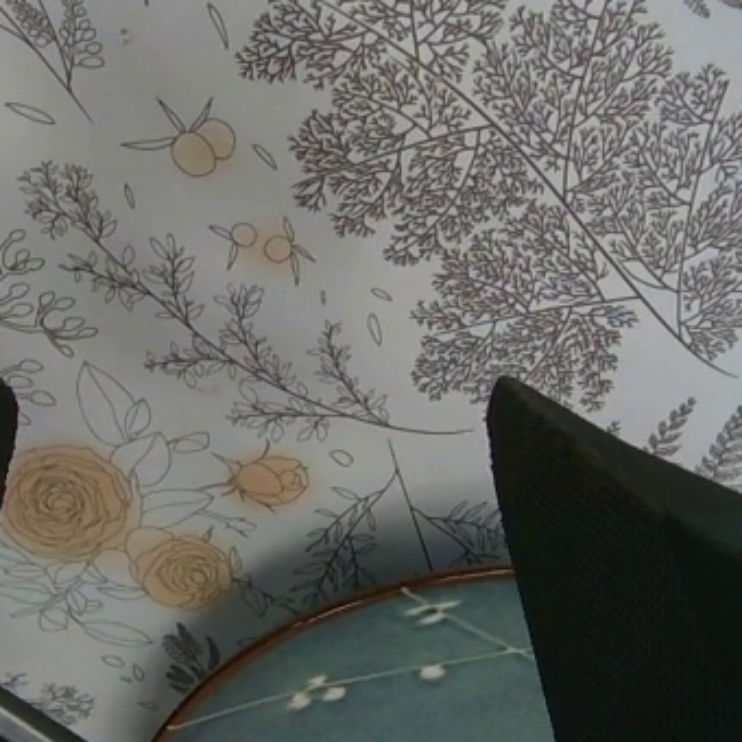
Measured left/right from the fingertips, the teal plate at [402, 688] sits 45 millimetres to the right.
From the lens, the teal plate is about 254 millimetres away.
